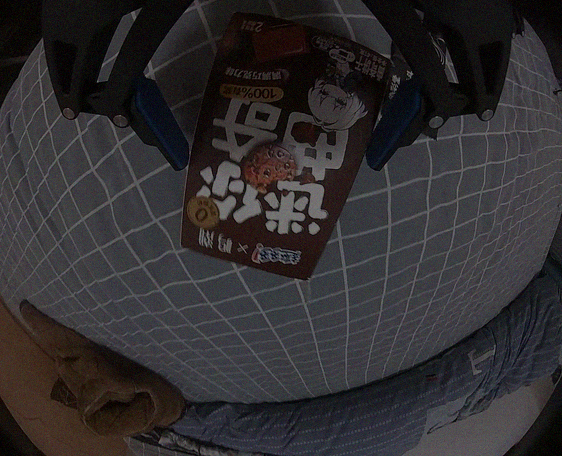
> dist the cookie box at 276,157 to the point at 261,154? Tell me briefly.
They're about 0.8 centimetres apart.
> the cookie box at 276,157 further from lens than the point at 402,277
no
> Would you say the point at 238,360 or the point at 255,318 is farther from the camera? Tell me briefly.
I'd go with the point at 238,360.
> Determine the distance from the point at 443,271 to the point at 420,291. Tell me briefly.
roughly 4.5 centimetres
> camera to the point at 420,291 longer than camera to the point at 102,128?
yes
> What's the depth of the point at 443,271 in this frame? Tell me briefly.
Approximately 23.4 centimetres.
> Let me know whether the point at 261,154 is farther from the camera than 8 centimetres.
yes
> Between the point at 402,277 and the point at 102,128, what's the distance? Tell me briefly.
Around 35.3 centimetres.
